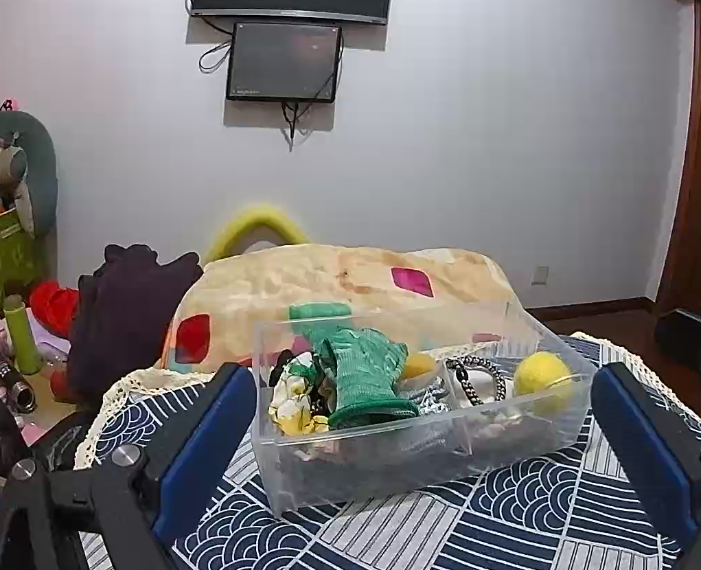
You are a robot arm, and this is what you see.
Looking at this photo, what's the depth of the smaller screen? Roughly is fine. Write numbers in words.
one thousand three hundred twenty-four millimetres
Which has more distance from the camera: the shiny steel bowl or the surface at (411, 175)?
not in view
Along the viewing direction, how far away is the surface at (478, 46)? Roughly is fine. Write numbers in words.
one thousand four hundred fifty-seven millimetres
how about the surface at (688, 152), is it farther than 700 millimetres from the camera
yes
Using depth, how far is the yellow ball at (543, 372) from the surface at (412, 305)? Roughly is fine. Write numbers in words.
five hundred eleven millimetres
Find the green glove and give the pixel.
(366, 372)
Please identify which of the surface at (609, 356) and the yellow-and-white scrap is nearest the camera.
the yellow-and-white scrap
